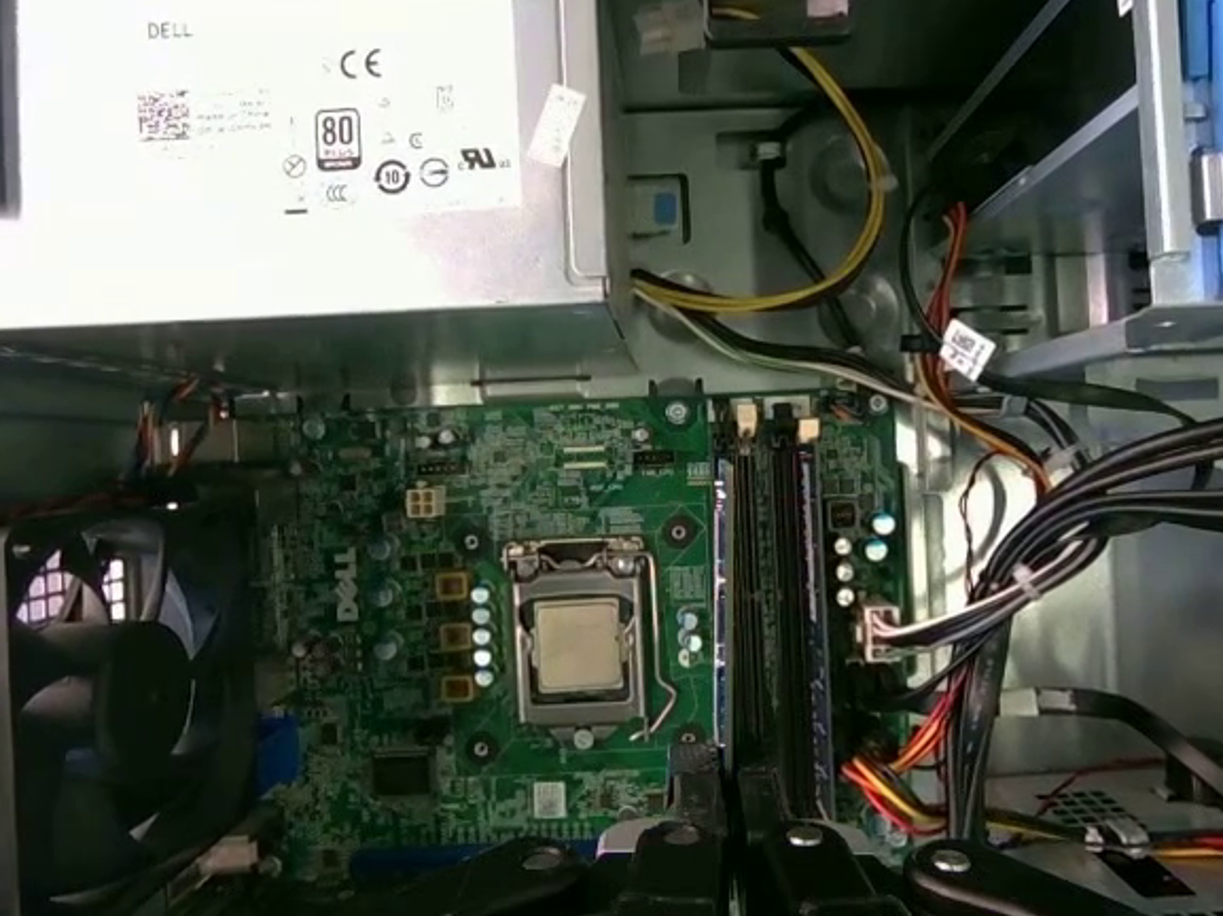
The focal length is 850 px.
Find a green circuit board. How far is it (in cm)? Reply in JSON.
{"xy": [393, 620], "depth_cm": 30.2}
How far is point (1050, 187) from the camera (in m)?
0.225
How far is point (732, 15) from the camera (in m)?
0.167
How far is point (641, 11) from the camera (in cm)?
22.4
